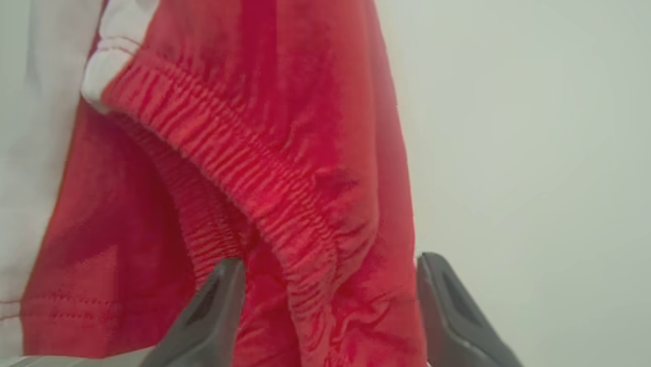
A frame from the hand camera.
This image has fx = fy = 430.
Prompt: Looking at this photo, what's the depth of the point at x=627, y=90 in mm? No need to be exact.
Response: approximately 401mm

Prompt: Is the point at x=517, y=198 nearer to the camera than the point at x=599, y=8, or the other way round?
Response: the point at x=599, y=8

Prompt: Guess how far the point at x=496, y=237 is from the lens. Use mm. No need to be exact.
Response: approximately 486mm

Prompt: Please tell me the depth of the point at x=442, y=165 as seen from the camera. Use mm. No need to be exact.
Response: approximately 500mm

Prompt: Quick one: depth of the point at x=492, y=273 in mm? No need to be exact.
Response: approximately 492mm

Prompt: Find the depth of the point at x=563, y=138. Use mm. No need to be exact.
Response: approximately 439mm

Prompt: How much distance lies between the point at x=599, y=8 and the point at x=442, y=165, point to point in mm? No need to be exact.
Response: approximately 205mm

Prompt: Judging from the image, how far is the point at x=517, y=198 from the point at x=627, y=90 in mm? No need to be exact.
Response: approximately 141mm

